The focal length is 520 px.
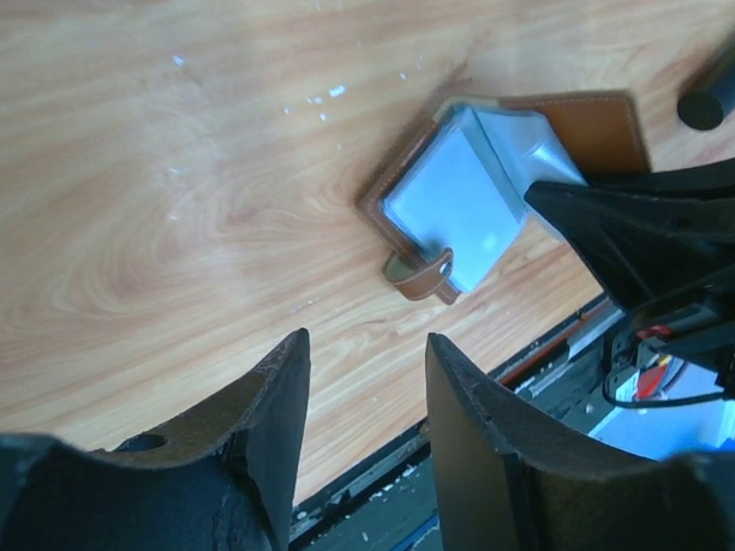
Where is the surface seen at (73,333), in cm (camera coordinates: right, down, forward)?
(-11.2, 2.2, 19.7)

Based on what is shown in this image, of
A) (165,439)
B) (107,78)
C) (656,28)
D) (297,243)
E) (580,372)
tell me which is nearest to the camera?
(165,439)

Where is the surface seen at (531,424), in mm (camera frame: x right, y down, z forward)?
(26, 24, 83)

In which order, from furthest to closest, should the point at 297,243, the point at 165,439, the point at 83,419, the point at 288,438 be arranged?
the point at 297,243 > the point at 83,419 > the point at 288,438 > the point at 165,439

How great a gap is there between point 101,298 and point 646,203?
0.747 ft

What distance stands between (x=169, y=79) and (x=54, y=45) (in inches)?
1.46

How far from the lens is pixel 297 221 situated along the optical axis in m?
0.24

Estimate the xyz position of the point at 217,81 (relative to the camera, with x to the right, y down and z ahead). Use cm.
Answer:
(-5.8, -7.5, 20.1)

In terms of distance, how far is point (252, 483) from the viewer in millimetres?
71

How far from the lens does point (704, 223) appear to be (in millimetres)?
197

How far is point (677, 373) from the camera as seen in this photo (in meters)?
0.59

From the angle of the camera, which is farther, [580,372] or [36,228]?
[580,372]

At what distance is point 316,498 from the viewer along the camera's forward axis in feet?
1.00

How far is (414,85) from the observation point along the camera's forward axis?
10.13 inches

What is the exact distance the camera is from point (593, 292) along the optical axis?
427 millimetres

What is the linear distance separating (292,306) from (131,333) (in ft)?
0.24

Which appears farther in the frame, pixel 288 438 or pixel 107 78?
pixel 107 78

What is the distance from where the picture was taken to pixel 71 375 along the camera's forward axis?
20.1 cm

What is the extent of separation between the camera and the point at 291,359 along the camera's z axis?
115 millimetres

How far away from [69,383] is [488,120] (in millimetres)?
216

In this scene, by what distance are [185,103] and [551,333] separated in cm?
32.3

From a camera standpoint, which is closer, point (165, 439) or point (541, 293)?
point (165, 439)

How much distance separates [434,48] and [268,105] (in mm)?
95
